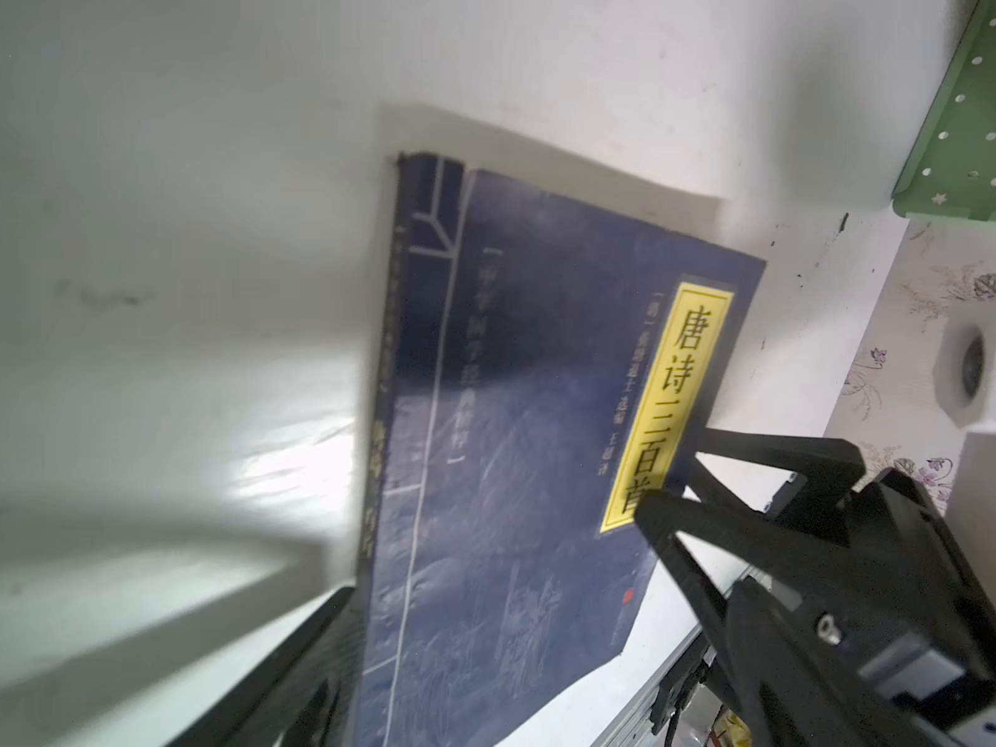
Operator: If I'm the end effector, what's the offset to the navy book from my fingertips? No need to be exact. Write numbers in words.
Robot: one centimetre right, five centimetres up and five centimetres forward
